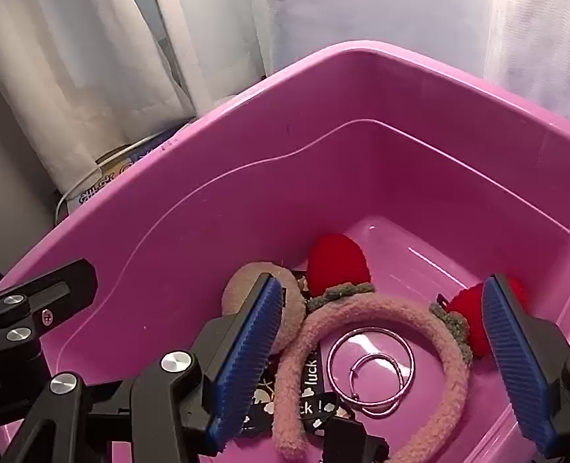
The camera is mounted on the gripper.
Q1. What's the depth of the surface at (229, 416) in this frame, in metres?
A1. 0.079 metres

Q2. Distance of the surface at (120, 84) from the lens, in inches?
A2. 19.9 inches

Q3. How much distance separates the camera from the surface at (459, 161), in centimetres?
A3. 27.1 centimetres

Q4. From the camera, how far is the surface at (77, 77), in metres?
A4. 0.513 metres

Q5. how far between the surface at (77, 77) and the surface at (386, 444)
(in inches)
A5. 23.1 inches

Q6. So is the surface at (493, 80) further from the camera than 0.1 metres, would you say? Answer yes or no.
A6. yes

